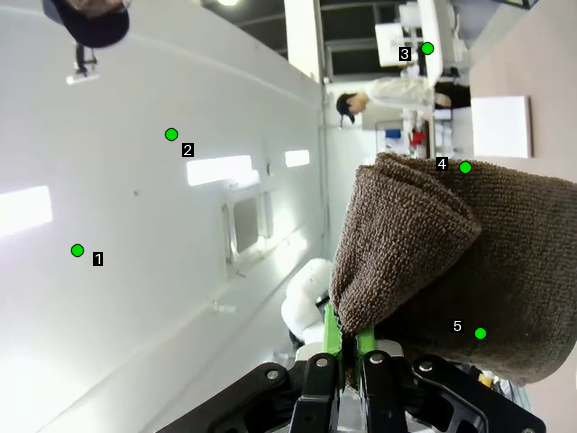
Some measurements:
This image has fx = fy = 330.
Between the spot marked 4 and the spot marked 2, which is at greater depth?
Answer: The spot marked 2.
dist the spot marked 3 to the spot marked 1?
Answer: About 2.3 metres.
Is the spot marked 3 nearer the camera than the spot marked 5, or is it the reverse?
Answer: The spot marked 5.
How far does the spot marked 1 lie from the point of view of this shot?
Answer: About 1.5 metres.
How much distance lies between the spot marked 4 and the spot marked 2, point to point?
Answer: About 2.4 metres.
